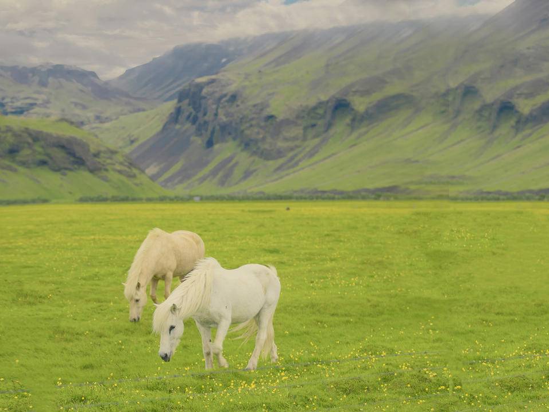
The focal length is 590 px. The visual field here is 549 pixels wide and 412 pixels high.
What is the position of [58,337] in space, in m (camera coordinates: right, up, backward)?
(-9.08, -5.52, -24.58)

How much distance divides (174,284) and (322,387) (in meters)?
19.3

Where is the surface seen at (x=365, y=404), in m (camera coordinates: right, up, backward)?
(2.58, -5.63, -17.00)

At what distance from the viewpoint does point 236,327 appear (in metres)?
21.1

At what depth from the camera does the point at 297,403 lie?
55.2ft

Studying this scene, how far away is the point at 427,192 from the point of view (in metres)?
58.3

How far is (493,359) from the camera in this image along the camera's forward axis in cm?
2175

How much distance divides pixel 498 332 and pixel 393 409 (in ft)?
42.7

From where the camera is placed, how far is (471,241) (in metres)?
52.5

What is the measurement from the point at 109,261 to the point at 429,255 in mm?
24592

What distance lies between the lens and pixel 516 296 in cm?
3432

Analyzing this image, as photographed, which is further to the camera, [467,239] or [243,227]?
[243,227]

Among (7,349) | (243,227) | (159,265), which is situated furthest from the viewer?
(243,227)

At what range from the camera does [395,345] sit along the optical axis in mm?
24230

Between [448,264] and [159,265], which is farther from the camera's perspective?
[448,264]

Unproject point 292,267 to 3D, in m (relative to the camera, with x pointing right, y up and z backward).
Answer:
(1.24, -4.39, -42.45)

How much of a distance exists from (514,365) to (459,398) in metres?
4.10

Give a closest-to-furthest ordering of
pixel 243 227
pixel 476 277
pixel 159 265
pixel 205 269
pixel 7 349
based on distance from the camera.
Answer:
pixel 205 269
pixel 7 349
pixel 159 265
pixel 476 277
pixel 243 227

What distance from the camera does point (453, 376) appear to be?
19392mm

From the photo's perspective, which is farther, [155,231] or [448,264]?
[448,264]

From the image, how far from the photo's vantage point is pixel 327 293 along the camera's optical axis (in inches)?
1340

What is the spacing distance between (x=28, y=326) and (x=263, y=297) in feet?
39.7

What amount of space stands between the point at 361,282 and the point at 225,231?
97.6 ft
